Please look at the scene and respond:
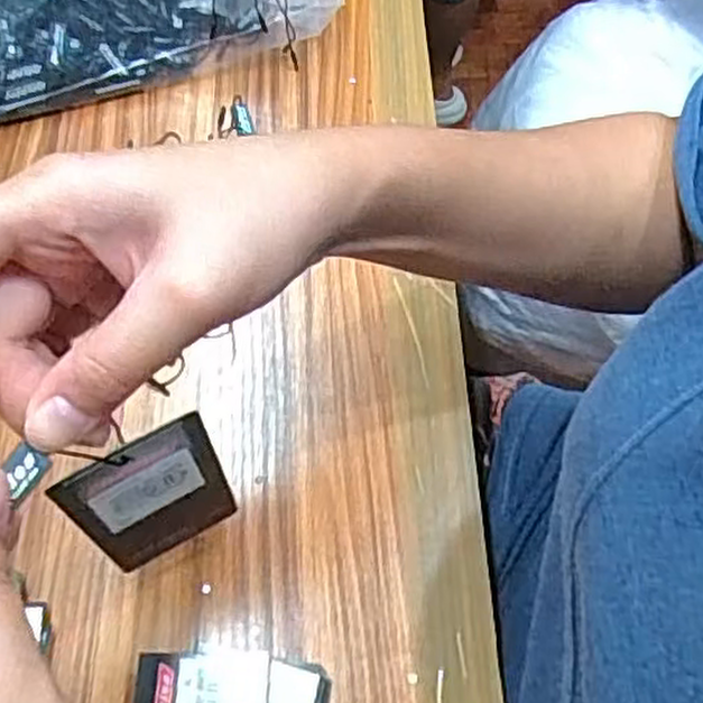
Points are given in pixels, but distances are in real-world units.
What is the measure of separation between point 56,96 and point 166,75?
6.5 centimetres

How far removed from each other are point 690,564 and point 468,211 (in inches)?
4.77

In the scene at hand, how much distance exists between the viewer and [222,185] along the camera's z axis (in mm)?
221

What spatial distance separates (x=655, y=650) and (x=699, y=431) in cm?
5.7

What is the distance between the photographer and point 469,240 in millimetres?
294

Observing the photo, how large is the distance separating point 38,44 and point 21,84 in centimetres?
2.5

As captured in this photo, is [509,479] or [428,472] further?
[509,479]

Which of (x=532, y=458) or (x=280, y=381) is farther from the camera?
(x=532, y=458)

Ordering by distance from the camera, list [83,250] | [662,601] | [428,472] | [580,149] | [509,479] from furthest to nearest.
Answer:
[509,479] → [428,472] → [580,149] → [662,601] → [83,250]

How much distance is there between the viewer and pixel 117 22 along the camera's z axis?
18.86 inches

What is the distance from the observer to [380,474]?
404 millimetres

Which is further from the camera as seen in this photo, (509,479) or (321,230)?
(509,479)

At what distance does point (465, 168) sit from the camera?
27.8cm

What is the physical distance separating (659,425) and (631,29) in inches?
36.95

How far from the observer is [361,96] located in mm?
498

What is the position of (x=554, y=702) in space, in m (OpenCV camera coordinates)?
(0.073, 0.122, 0.337)

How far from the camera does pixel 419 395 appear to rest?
1.390ft

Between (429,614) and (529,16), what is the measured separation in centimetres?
171.6

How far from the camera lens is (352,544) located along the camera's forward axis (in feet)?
1.28

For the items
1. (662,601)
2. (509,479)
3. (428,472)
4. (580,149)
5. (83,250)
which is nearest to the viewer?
(83,250)

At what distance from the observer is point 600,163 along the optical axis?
32.3 cm

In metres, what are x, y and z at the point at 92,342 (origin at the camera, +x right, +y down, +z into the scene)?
(-0.066, -0.003, 0.218)

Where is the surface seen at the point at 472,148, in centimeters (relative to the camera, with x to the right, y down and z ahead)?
(4.2, -7.0, 28.4)
